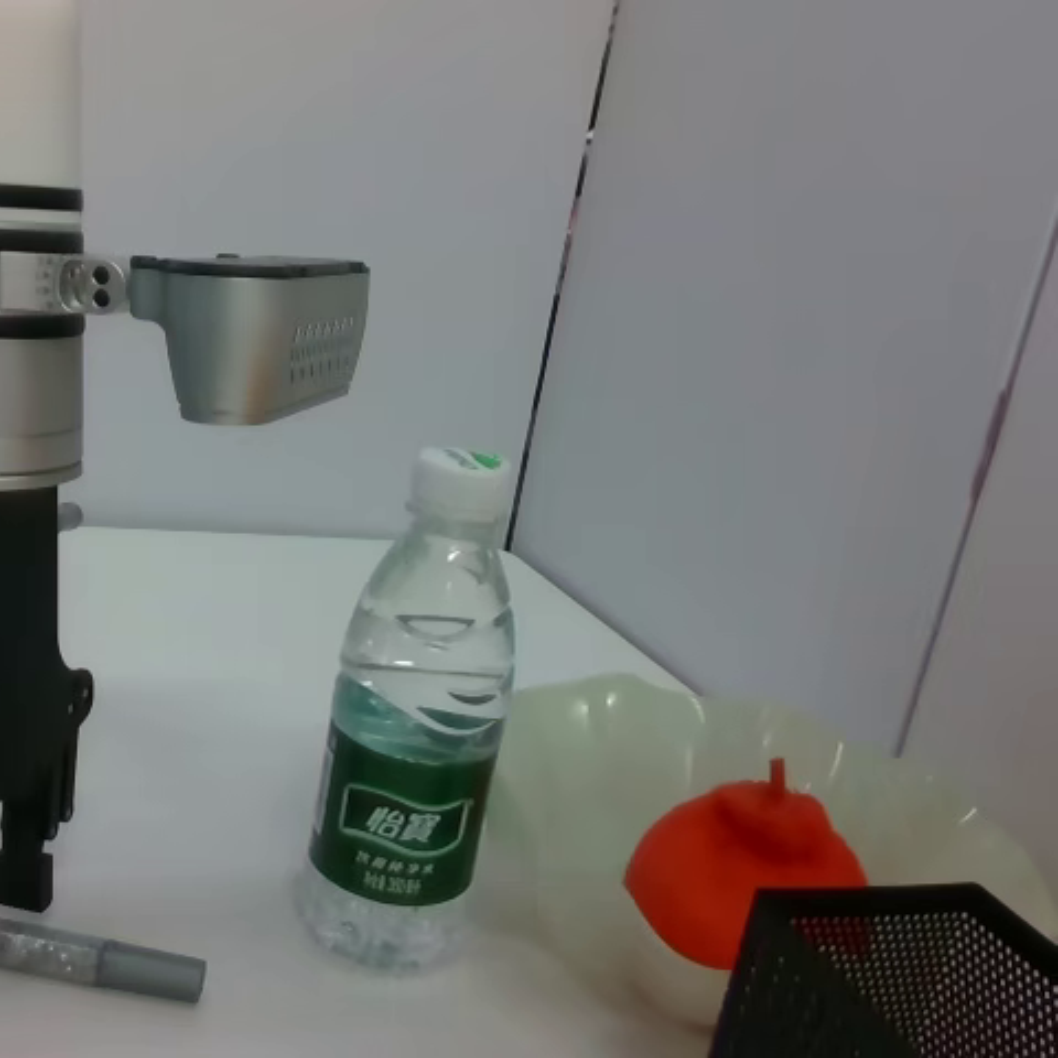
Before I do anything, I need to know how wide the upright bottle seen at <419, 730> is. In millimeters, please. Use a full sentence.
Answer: The width of the upright bottle seen at <419, 730> is 58 millimeters.
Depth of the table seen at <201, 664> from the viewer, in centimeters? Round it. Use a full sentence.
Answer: Relative to the camera, the table seen at <201, 664> sits at a depth of 69 centimeters.
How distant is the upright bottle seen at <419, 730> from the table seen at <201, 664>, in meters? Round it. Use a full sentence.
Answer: The distance separating the table seen at <201, 664> and the upright bottle seen at <419, 730> is roughly 0.27 meters.
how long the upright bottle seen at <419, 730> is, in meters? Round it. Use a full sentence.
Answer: The longest measurement of the upright bottle seen at <419, 730> is around 0.18 meters.
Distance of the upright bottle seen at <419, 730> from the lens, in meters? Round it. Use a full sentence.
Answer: In camera coordinates, the upright bottle seen at <419, 730> has a depth of 0.43 meters.
